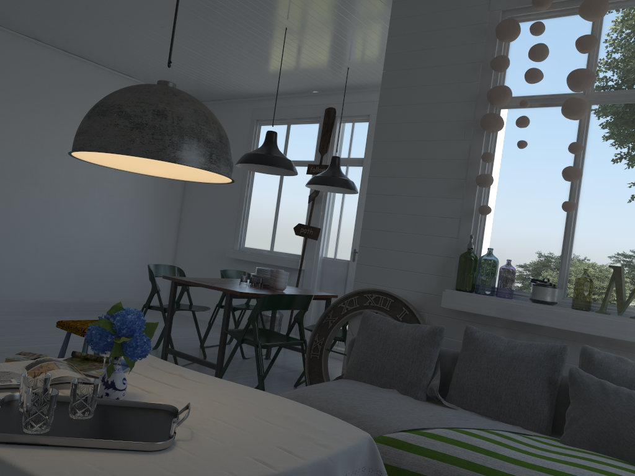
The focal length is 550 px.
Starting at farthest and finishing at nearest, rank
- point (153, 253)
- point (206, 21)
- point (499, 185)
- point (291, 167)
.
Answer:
1. point (153, 253)
2. point (206, 21)
3. point (291, 167)
4. point (499, 185)

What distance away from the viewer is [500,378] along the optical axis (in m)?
3.26

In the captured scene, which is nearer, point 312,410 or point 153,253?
point 312,410

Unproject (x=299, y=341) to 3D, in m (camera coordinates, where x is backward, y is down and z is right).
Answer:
(-4.84, 0.83, -0.16)

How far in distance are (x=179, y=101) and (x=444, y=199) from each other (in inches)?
107

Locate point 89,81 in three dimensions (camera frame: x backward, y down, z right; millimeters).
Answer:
(-8055, -2440, -3339)

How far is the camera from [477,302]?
3.80 metres

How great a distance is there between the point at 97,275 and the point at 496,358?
6833 mm

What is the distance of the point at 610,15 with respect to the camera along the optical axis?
3.67 meters

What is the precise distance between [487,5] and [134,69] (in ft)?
18.8

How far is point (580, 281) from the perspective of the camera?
1065 cm

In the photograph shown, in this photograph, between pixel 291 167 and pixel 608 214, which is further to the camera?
pixel 291 167

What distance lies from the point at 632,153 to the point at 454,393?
75.3 inches

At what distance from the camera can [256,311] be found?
175 inches

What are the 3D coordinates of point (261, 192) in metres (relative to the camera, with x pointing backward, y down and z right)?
(-8.61, -0.87, -0.88)

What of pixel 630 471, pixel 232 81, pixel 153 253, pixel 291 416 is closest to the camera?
pixel 291 416

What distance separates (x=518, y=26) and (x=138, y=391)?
11.2 feet

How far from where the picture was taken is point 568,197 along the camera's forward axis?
372cm

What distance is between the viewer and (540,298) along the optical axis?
3578mm

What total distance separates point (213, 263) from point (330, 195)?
2.47 meters

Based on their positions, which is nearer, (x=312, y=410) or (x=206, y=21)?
(x=312, y=410)

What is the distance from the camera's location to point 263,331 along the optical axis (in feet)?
16.5

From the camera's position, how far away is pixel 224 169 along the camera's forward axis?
1985 millimetres
